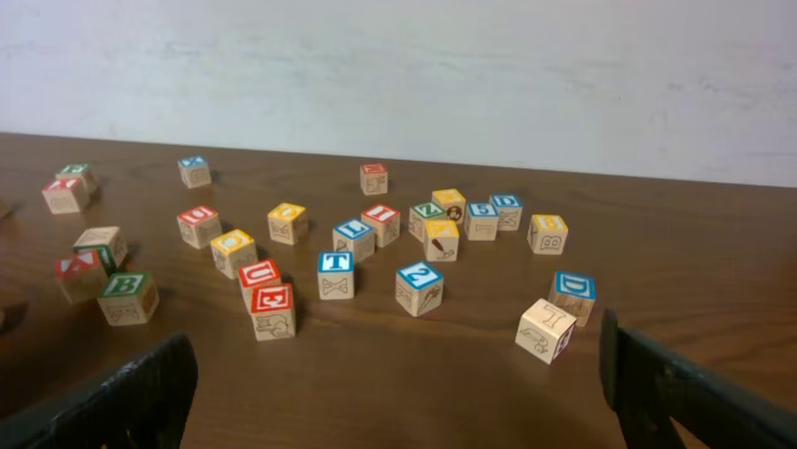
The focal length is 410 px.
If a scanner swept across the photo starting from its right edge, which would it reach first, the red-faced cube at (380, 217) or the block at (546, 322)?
the block
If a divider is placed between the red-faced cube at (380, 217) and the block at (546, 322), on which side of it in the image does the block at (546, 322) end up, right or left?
right
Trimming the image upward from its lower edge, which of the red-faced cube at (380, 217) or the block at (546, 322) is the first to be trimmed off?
the block
